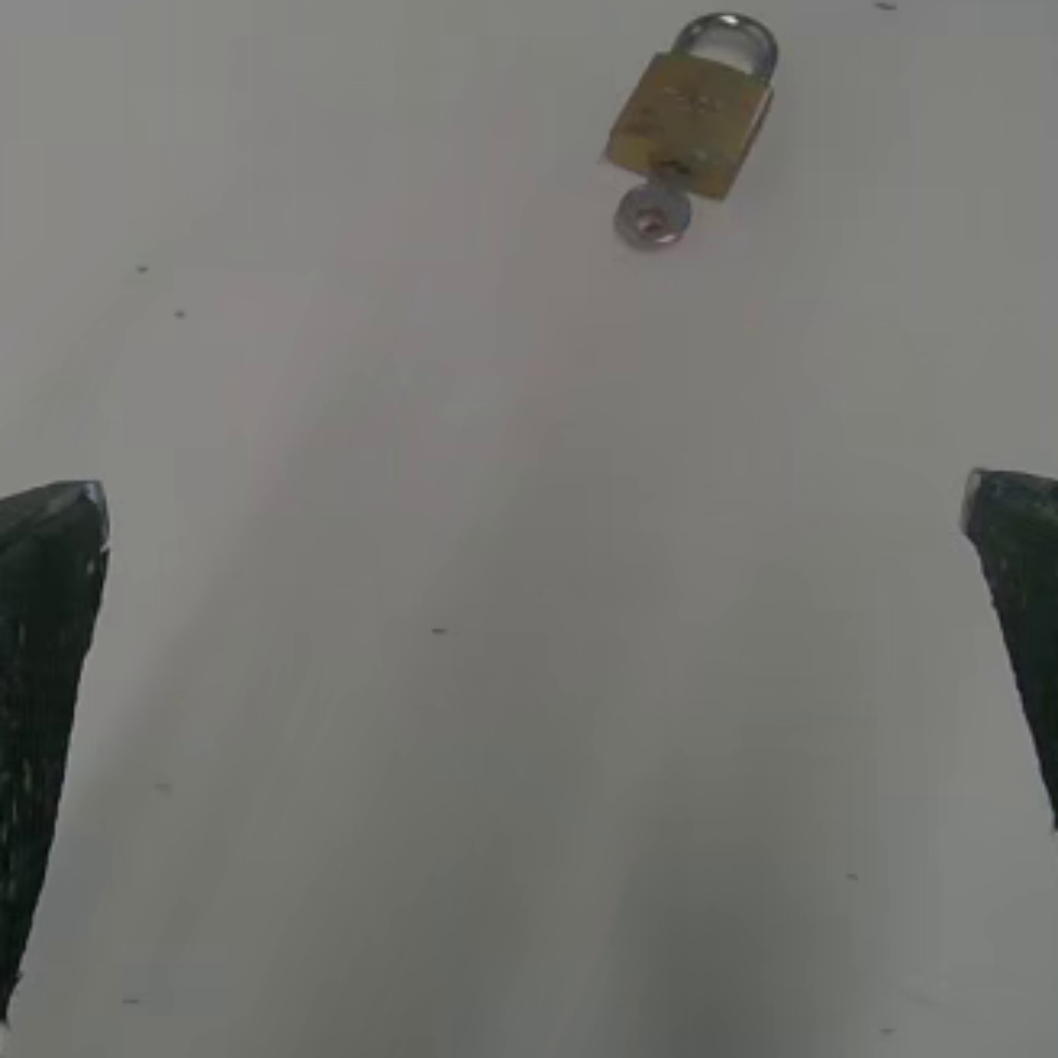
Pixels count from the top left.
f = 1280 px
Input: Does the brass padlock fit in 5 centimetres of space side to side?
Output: Yes.
